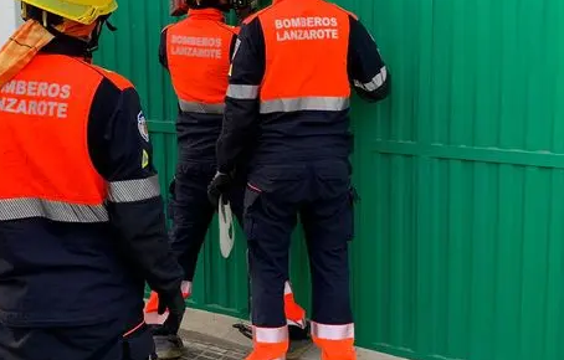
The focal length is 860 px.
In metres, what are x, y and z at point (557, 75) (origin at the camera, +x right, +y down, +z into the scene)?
(1.16, -0.44, 3.67)

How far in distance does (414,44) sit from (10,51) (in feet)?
6.74

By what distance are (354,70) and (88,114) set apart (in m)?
1.60

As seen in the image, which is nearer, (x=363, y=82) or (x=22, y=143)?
(x=22, y=143)

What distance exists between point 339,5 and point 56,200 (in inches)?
81.2

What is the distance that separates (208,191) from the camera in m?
4.19

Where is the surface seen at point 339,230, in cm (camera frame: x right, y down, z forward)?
(25, 22, 384)

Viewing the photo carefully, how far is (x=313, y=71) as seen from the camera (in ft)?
12.1

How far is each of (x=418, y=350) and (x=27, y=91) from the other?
253 cm

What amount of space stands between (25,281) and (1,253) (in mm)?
118

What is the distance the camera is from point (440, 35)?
12.7ft

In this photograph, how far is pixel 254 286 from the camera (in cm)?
391

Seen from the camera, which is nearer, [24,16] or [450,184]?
[24,16]

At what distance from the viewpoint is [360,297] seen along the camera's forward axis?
4.38 m

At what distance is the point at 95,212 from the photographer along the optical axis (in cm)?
255

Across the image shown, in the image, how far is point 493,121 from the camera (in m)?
3.84

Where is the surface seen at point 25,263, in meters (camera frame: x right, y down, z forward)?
(-0.77, 0.25, 2.56)

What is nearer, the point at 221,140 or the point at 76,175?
the point at 76,175

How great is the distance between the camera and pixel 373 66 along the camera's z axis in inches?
148

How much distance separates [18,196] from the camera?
2.53 metres

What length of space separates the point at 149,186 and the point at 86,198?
19 centimetres
